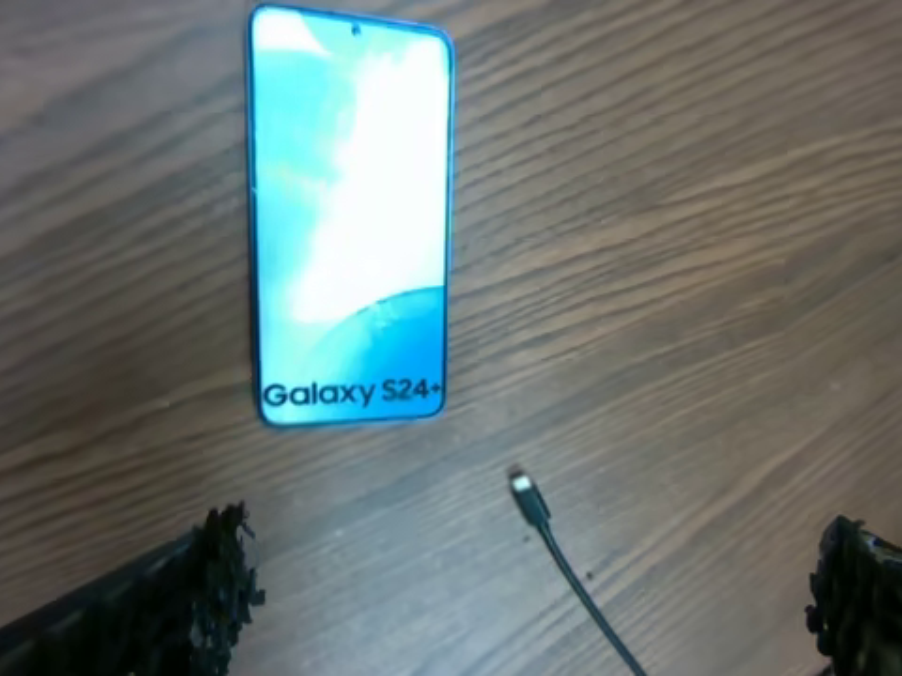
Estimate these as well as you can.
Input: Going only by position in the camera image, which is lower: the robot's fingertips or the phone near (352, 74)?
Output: The robot's fingertips are lower in the camera image.
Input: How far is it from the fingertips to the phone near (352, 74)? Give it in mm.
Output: 199mm in a straight line.
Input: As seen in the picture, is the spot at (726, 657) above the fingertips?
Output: No.
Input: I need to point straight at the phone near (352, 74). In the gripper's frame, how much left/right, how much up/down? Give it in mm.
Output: The gripper should go 69mm left and 61mm up.
